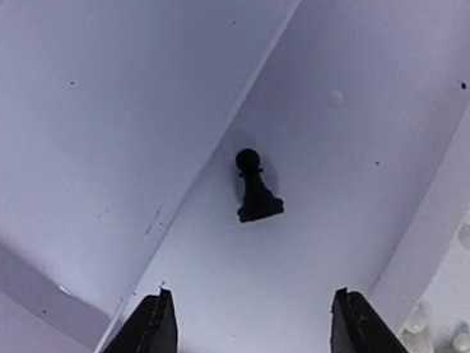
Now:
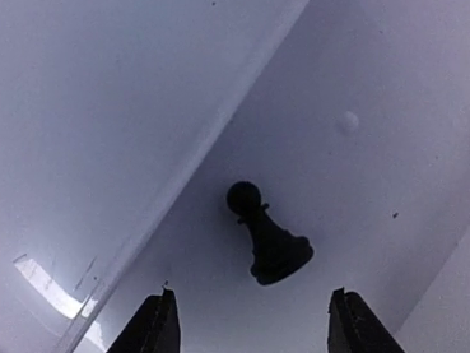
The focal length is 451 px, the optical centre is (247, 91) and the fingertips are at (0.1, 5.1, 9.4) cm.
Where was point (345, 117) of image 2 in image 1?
[332, 93]
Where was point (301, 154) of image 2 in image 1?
[299, 122]
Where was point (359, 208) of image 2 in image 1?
[347, 158]
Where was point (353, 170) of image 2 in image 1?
[340, 130]
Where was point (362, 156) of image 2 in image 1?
[346, 120]
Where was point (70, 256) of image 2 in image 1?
[141, 208]
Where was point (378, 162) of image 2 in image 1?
[359, 124]
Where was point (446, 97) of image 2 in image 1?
[409, 76]
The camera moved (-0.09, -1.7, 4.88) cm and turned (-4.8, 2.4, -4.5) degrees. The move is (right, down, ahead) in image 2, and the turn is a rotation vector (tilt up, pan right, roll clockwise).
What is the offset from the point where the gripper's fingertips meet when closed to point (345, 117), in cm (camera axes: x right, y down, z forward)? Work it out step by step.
Same point in image 1: (332, 93)
Lens distortion: small
With the camera's turn undone = (332, 93) rotated by (4.8, -2.4, 4.5) degrees = (314, 61)
Disparity in y = 61 − 117 = -56 px
Pixels from centre = 61 − 91 = -30 px
Depth = (focal length × move down − pixels from centre × move ahead) ÷ disparity = (451 × (-1.7) − (-30) × 4.88) ÷ (-56) = (-766.7 − (-146.4)) ÷ (-56) = -620.3 ÷ (-56) = 11.1 cm
Right of the camera = (x − centre x) × depth ÷ focal length = (345 − 247) × 11.1 ÷ 451 = 2.4 cm
Down from the camera = (y − centre y) × depth ÷ focal length = (117 − 91) × 11.1 ÷ 451 = 0.6 cm
From the fingertips = (right, down, depth) − fingertips = (2.4, 0.6, 11.1) − (0.1, 5.1, 9.4) = (2.3, -4.5, 1.7) cm
Between the fingers? no
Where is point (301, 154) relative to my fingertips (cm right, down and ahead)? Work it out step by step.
Same point in image 1: (299, 122)
Lens distortion: small
With the camera's turn undone = (299, 122) rotated by (4.8, -2.4, 4.5) degrees = (279, 87)
Disparity in y = 87 − 154 = -67 px
Pixels from centre = 87 − 91 = -4 px
Depth = (focal length × move down − pixels from centre × move ahead) ÷ disparity = (451 × (-1.7) − (-4) × 4.88) ÷ (-67) = (-766.7 − (-19.52)) ÷ (-67) = -747.18 ÷ (-67) = 11.2 cm
Right of the camera = (x − centre x) × depth ÷ focal length = (301 − 247) × 11.2 ÷ 451 = 1.3 cm
Down from the camera = (y − centre y) × depth ÷ focal length = (154 − 91) × 11.2 ÷ 451 = 1.6 cm
From the fingertips = (right, down, depth) − fingertips = (1.3, 1.6, 11.2) − (0.1, 5.1, 9.4) = (1.2, -3.5, 1.8) cm
Between the fingers? no
